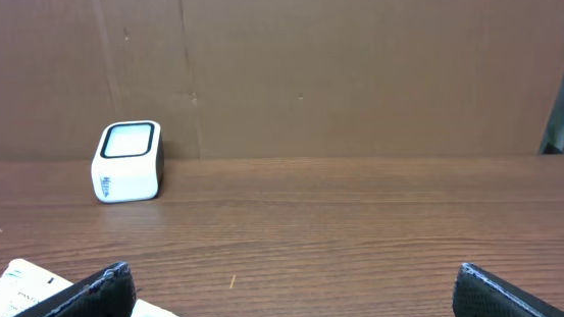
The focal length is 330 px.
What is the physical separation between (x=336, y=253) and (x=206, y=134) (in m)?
0.363

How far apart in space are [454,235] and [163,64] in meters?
0.533

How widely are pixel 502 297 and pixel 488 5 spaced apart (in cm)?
62.6

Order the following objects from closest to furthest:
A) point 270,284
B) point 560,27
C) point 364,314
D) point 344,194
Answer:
point 364,314 → point 270,284 → point 344,194 → point 560,27

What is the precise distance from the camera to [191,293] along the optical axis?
0.337m

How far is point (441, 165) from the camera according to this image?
606mm

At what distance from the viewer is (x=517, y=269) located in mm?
359

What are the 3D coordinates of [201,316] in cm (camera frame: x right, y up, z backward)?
(-7.5, -14.8, -31.1)

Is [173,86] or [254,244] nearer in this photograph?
[254,244]

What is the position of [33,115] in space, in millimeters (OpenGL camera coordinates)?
(-466, 80, -629)

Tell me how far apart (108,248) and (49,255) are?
0.215 feet

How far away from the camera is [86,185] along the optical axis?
0.559 meters

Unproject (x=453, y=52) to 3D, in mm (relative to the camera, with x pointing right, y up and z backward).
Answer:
(303, 187, -573)

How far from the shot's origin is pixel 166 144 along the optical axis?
0.648m

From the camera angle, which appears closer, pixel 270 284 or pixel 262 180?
pixel 270 284

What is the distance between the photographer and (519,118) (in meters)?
0.621

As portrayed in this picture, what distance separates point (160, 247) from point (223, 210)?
10.5 cm

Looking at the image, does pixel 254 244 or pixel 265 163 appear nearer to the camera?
pixel 254 244

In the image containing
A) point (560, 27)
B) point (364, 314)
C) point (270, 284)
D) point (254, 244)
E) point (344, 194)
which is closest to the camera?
point (364, 314)

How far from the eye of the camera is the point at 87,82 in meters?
0.601

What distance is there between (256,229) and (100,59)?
0.417 m

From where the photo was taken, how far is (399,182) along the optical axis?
0.550 meters

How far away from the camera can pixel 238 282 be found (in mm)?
349
